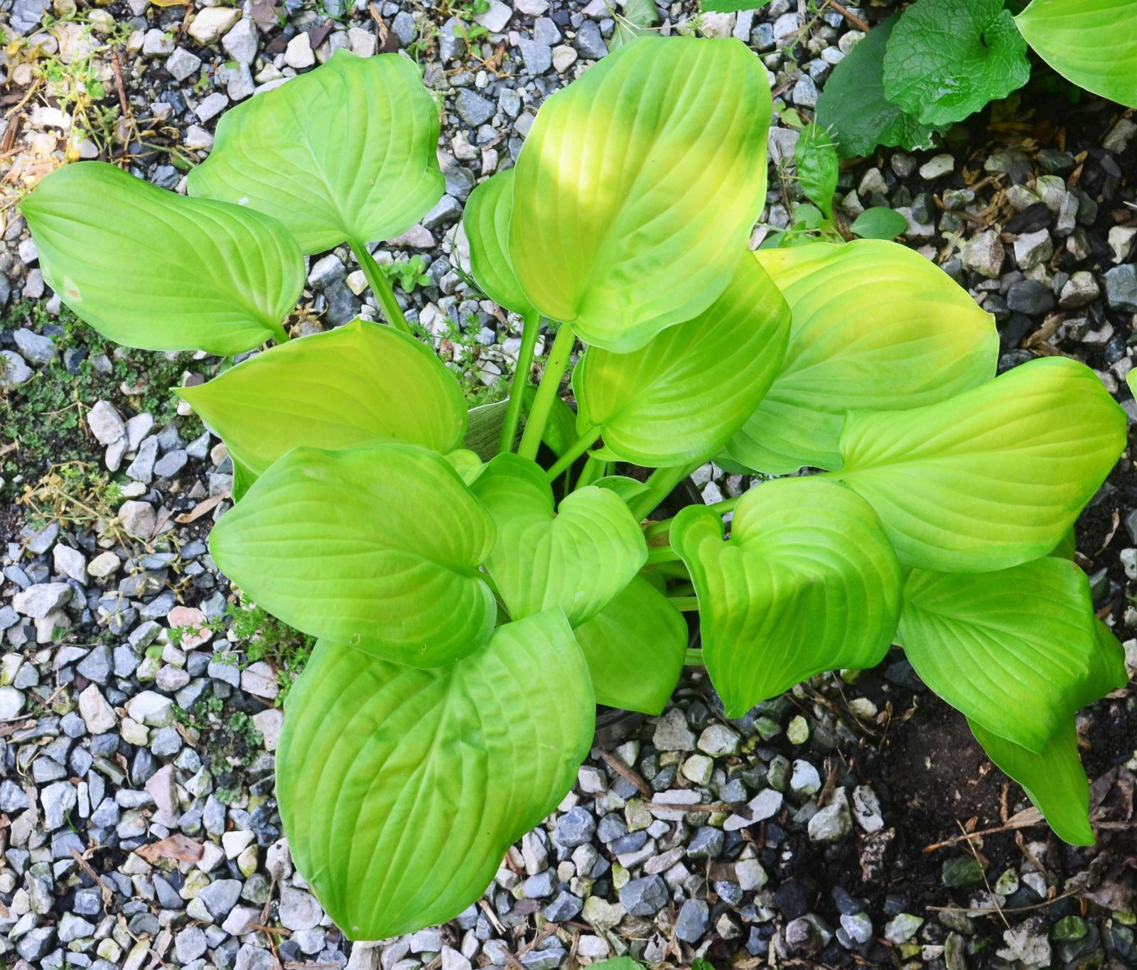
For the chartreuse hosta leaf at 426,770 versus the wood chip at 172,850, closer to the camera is the chartreuse hosta leaf.
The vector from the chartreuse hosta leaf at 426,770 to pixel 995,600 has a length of 283 mm.
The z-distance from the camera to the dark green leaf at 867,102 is 974 mm.
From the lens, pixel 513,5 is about 1045 mm away.
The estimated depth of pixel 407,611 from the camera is 670 mm.
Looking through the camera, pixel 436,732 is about 688 mm away.
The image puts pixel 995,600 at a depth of 751 mm.
